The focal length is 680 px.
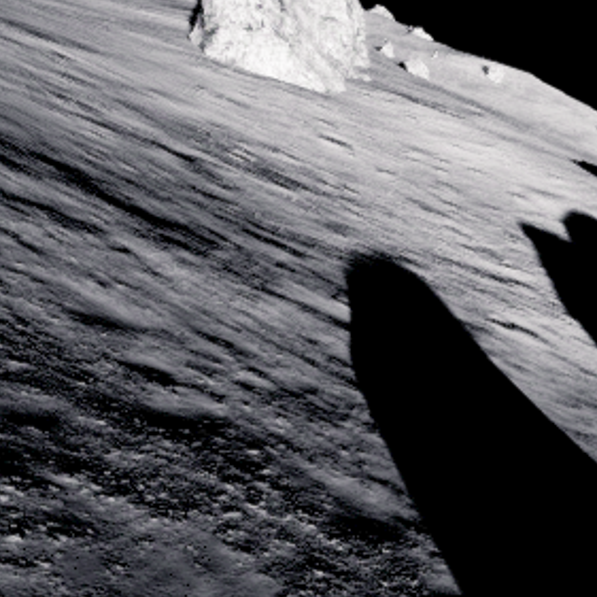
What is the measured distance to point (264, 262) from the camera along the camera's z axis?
14.6 metres

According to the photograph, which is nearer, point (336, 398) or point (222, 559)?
point (222, 559)

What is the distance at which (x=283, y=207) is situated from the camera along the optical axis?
1996cm

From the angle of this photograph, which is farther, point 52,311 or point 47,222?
point 47,222

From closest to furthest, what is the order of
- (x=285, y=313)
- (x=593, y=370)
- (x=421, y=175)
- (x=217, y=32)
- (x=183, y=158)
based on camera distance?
(x=285, y=313)
(x=593, y=370)
(x=183, y=158)
(x=421, y=175)
(x=217, y=32)

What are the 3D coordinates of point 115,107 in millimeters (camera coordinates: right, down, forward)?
(-5427, -5680, 22215)

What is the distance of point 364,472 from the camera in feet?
24.2

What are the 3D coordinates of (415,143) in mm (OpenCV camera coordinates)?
(6230, -7933, 36123)

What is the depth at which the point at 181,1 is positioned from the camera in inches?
2471

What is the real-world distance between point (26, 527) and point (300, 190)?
62.2 ft

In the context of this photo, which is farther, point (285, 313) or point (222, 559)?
point (285, 313)

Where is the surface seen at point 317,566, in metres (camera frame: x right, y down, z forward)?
(0.16, 2.17, 5.29)

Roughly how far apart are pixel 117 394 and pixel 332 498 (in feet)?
7.75

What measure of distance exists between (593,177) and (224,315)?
36221mm

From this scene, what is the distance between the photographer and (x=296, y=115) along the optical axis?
108 feet

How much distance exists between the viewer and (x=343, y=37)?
4706 centimetres

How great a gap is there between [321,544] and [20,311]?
4.24 metres

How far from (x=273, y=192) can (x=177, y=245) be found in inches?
330

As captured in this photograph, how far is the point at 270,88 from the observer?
3665 cm

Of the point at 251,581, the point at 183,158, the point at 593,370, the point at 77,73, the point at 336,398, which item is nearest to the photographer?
the point at 251,581

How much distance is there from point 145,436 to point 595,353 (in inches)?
669

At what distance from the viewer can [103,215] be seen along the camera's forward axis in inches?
495

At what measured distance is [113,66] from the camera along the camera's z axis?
27.8 meters
